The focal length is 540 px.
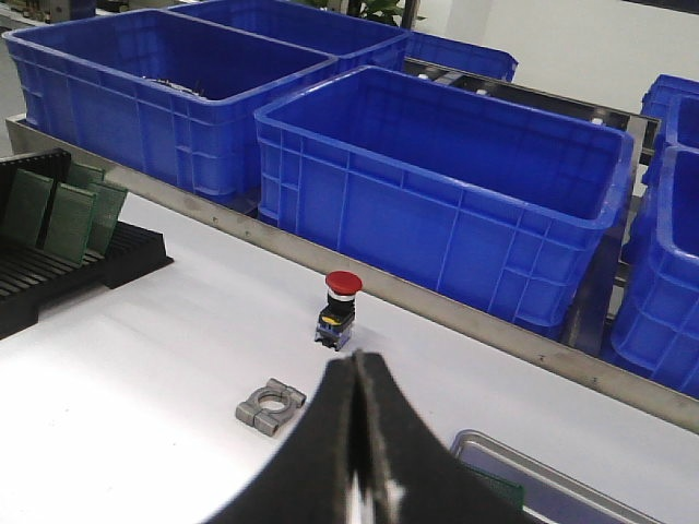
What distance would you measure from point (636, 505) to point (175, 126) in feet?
2.18

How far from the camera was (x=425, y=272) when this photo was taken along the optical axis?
2.110 feet

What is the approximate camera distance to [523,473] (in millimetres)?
459

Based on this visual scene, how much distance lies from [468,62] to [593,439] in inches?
71.38

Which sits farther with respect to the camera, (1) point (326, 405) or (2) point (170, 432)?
(2) point (170, 432)

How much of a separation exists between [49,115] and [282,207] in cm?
43.8

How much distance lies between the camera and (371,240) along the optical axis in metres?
0.66

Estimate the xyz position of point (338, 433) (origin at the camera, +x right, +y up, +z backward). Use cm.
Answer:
(-0.1, -2.8, -8.2)

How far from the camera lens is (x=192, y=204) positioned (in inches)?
30.37

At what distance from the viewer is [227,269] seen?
0.67 metres

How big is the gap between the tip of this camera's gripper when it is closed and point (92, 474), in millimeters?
352

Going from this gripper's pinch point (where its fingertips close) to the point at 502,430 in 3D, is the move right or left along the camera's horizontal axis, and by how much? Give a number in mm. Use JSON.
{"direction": "right", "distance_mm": 142}

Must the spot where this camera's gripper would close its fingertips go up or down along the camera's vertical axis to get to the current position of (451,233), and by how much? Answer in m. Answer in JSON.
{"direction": "up", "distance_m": 0.050}

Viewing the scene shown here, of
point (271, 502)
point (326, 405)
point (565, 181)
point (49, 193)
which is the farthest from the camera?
point (565, 181)

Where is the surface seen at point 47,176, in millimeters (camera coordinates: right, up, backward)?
(-361, 89, -656)

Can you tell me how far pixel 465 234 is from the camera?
59.1 centimetres

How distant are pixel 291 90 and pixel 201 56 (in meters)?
0.34

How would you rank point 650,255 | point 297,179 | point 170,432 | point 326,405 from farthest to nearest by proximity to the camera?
point 297,179, point 650,255, point 170,432, point 326,405

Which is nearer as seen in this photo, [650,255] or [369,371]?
[369,371]

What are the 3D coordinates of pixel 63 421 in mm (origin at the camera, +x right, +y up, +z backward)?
(-220, -135, -424)

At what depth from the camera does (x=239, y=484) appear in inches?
15.82

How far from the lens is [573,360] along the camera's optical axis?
1.918 feet

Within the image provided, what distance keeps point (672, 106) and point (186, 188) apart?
802 mm

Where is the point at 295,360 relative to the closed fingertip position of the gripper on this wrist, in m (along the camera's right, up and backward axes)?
(-0.054, -0.079, -0.421)

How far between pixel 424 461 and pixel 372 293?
60.4 cm

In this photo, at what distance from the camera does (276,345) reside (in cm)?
55.5
